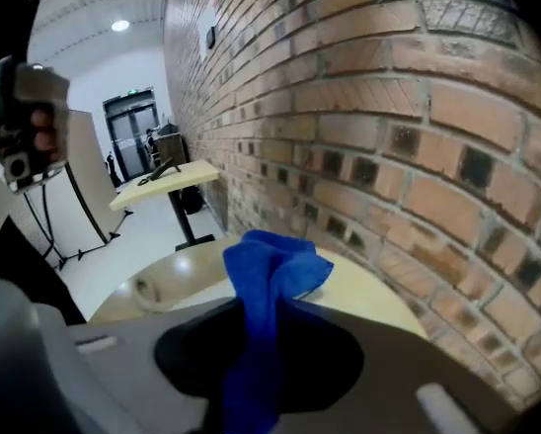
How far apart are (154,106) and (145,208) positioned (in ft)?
12.89

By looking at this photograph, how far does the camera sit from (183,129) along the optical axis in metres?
2.04

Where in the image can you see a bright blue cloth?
(273, 264)

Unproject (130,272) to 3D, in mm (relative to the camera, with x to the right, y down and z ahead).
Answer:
(-1429, 556, 1107)

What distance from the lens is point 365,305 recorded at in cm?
20.1

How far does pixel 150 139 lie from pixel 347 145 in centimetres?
541.4

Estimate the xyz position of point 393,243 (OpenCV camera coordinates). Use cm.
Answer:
(20.4, 4.1, 20.8)

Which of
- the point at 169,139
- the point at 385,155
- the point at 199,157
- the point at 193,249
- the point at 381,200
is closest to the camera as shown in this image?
the point at 385,155

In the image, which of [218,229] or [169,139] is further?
[169,139]

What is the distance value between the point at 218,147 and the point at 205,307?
0.91 m

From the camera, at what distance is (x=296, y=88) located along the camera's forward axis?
0.856ft

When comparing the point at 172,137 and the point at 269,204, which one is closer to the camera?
the point at 269,204

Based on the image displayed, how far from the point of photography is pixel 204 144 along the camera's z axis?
1087 millimetres

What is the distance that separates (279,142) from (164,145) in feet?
9.00

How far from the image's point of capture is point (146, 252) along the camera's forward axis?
135.5 cm

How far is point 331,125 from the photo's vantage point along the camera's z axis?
23.9 cm

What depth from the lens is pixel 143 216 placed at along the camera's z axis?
2.02m

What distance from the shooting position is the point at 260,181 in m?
0.53
